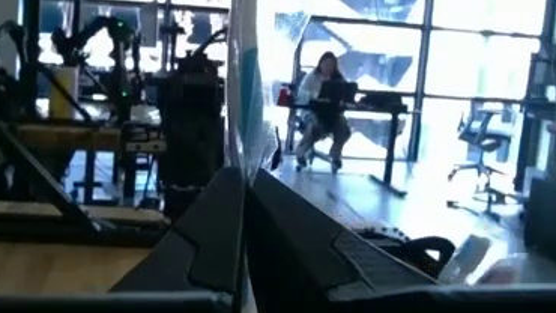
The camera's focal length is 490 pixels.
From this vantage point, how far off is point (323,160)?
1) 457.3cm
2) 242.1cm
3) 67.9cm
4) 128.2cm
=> 1
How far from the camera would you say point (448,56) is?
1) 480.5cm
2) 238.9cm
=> 1
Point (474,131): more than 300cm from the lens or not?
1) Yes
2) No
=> 1
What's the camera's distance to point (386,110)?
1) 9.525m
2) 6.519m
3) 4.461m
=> 3
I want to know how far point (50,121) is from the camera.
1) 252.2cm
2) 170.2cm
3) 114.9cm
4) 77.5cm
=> 2
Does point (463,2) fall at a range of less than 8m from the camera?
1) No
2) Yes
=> 2
